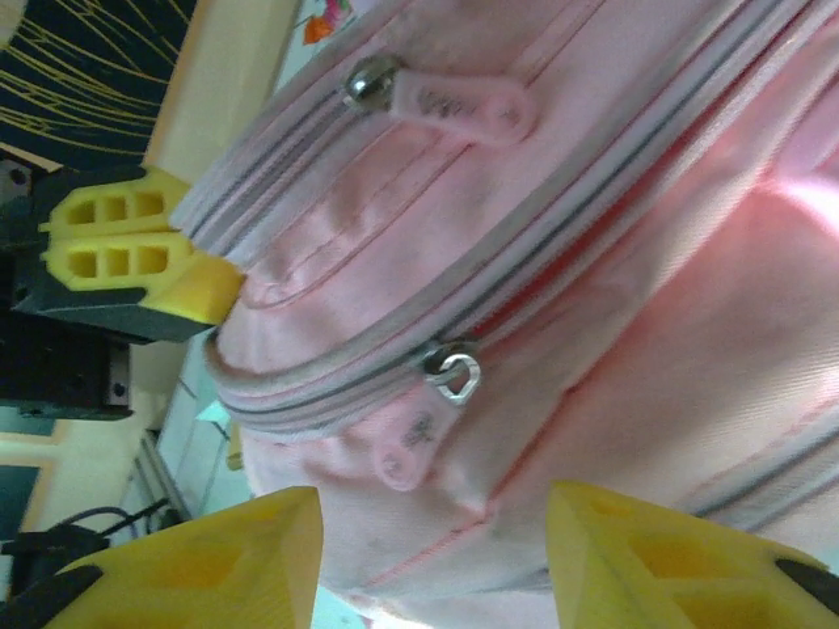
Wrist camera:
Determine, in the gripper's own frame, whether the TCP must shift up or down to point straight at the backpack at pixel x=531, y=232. Move up.
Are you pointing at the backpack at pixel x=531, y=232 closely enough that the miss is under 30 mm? no
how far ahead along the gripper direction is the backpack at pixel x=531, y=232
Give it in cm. Still 3 cm.
